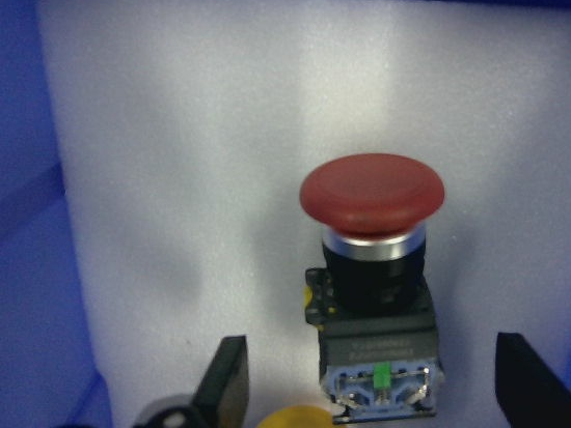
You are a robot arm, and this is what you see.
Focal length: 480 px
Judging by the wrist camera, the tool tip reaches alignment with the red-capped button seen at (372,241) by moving up.
